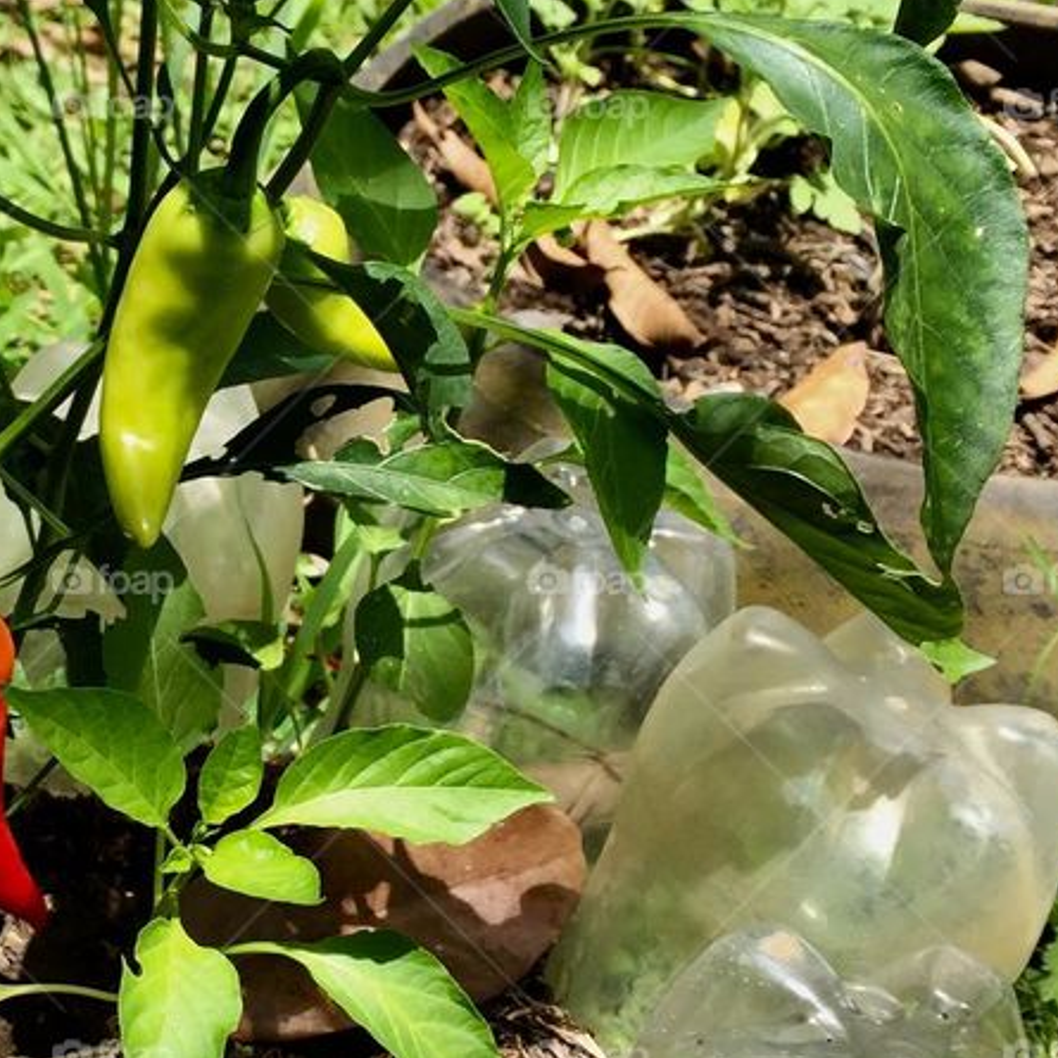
The distance from the camera to the green chili pepper at 177,336 is 88.3 centimetres.
The camera sees point 659,778 at a depth of 103.2 centimetres.
Seen from the camera, point 828,790 lies at a depth of 100.7 centimetres.
Along the camera's viewing axis, point 569,688 is 104.7 centimetres out.
